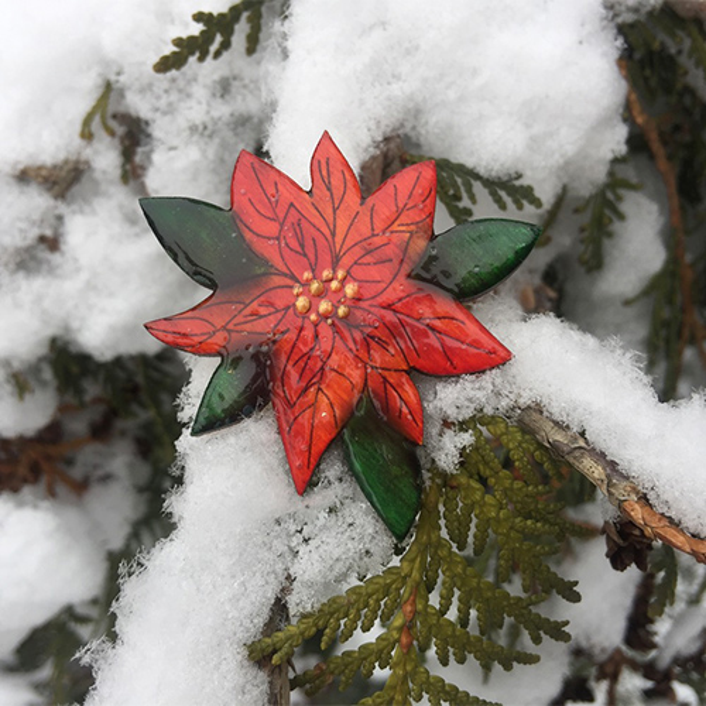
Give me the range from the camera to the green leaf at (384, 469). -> 0.131 meters
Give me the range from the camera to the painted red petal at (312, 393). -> 0.132 meters
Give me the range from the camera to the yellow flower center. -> 0.135 meters
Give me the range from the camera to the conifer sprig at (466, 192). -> 0.159 meters
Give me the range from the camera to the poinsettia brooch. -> 0.134 meters
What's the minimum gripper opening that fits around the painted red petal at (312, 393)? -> 0.012 meters
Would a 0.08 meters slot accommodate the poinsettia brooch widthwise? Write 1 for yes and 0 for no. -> 1
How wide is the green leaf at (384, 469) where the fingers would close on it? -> 0.009 meters
